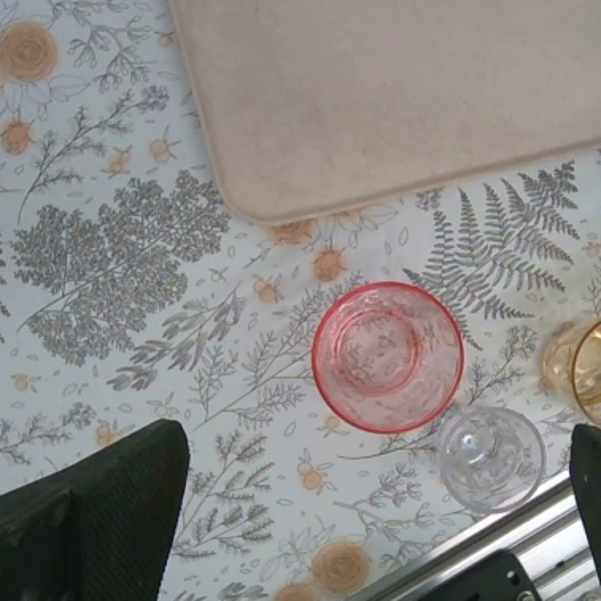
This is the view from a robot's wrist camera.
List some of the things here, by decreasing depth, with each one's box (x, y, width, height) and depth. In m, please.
1. small clear glass: [439, 407, 106, 107]; 0.438 m
2. small clear glass: [312, 281, 152, 153]; 0.432 m

